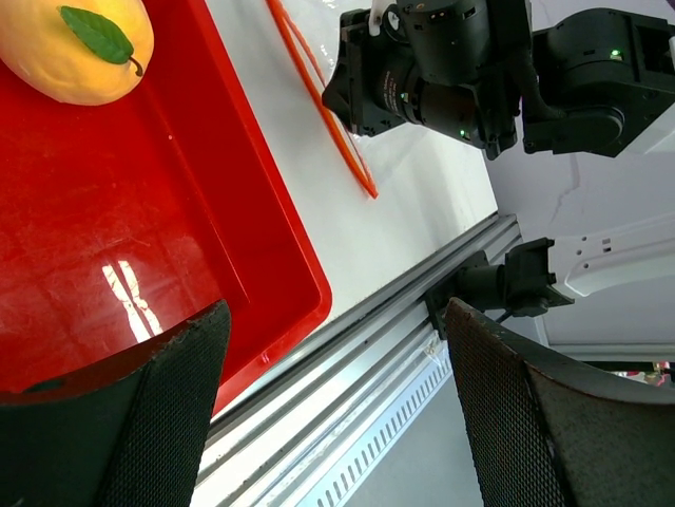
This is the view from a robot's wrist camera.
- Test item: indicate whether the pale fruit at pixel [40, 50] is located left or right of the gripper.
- Left
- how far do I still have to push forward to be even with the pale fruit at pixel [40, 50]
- Approx. 12.7cm
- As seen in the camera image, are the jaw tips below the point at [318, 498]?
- No
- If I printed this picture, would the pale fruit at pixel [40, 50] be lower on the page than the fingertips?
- No
